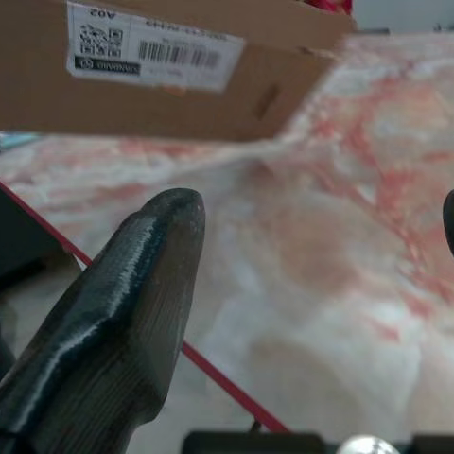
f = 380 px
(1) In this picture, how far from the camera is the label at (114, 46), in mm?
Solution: 203 mm
